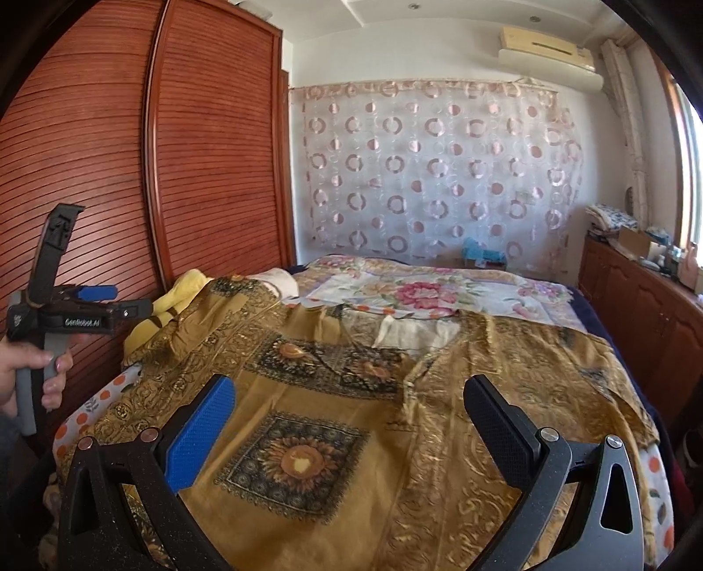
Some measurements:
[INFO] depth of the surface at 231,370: 28.1 centimetres
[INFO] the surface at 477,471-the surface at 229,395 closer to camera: the surface at 229,395
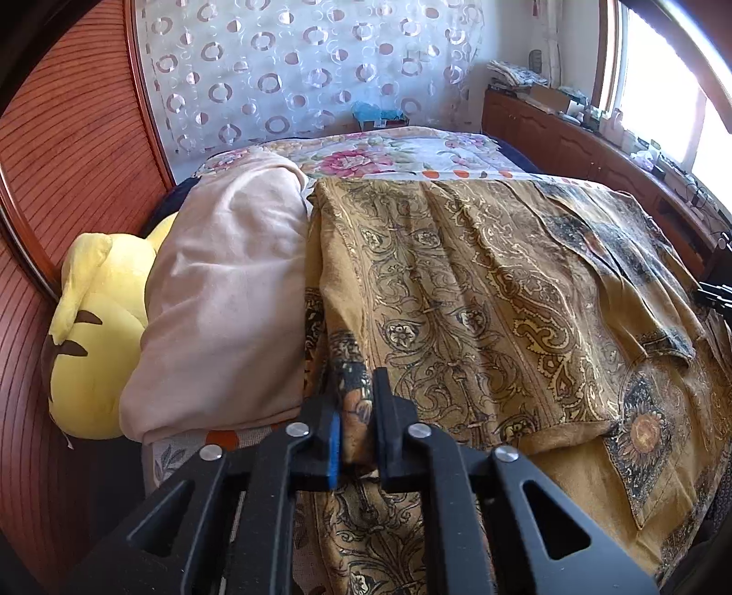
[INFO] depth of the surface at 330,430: 7.6 centimetres
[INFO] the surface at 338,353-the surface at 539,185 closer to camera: the surface at 338,353
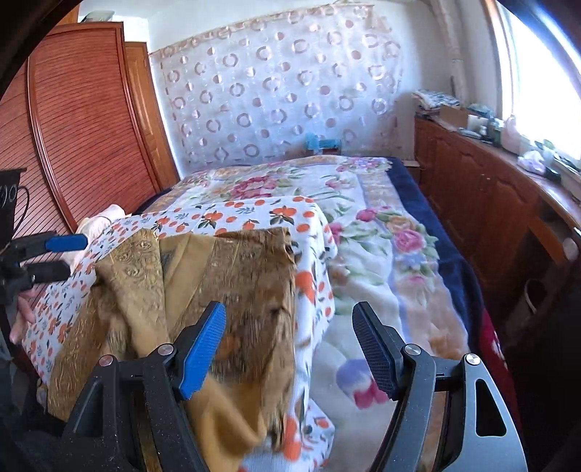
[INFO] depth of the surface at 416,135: 161.6 centimetres
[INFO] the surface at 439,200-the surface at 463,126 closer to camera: the surface at 463,126
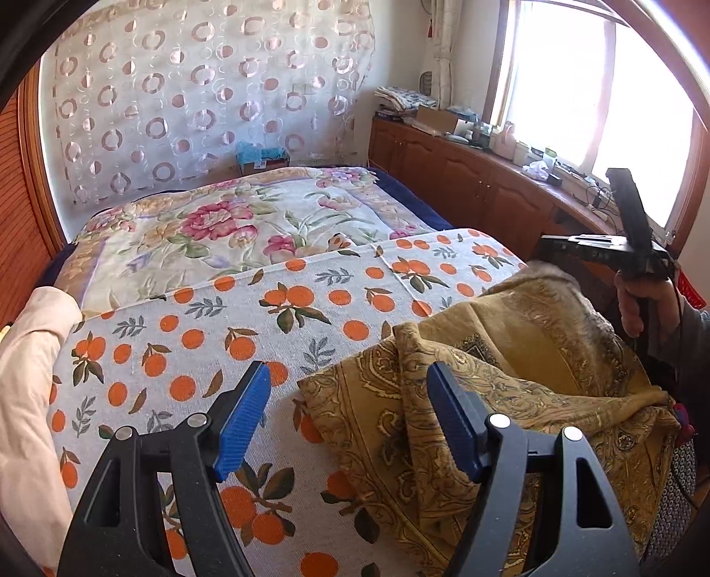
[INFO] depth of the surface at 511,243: 120.3 centimetres
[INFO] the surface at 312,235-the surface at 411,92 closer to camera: the surface at 312,235
